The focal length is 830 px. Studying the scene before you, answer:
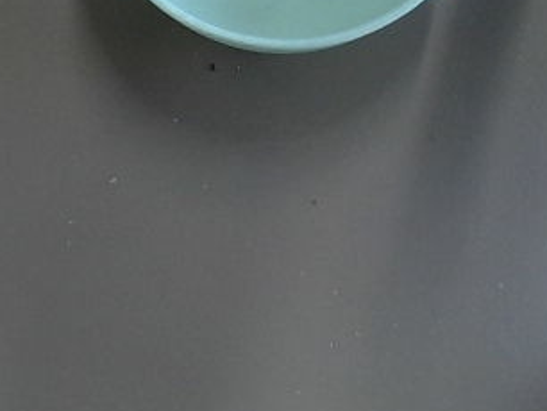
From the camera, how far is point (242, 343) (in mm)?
318

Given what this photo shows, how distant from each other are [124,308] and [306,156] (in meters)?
0.093

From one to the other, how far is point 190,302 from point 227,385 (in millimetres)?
35

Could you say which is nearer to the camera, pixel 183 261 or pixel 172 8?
pixel 172 8

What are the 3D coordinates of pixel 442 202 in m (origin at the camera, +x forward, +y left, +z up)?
(0.325, -0.065, 0.001)

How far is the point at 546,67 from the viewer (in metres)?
0.330

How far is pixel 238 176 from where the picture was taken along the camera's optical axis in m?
0.323

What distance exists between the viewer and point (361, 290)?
321 millimetres

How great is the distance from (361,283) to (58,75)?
14.4 cm

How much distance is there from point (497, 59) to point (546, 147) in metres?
0.039

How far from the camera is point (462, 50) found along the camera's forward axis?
330 millimetres

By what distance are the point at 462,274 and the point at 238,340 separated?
0.090 meters

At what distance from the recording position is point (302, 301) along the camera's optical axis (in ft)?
1.051

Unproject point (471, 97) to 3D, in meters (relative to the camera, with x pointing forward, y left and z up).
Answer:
(0.328, -0.076, 0.042)

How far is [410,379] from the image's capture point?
31.9 centimetres

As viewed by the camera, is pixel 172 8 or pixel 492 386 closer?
pixel 172 8

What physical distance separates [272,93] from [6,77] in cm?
10.5

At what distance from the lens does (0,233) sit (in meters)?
0.319

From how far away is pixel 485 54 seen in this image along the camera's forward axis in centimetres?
33.0

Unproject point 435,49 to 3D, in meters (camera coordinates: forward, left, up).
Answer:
(0.329, -0.062, 0.060)
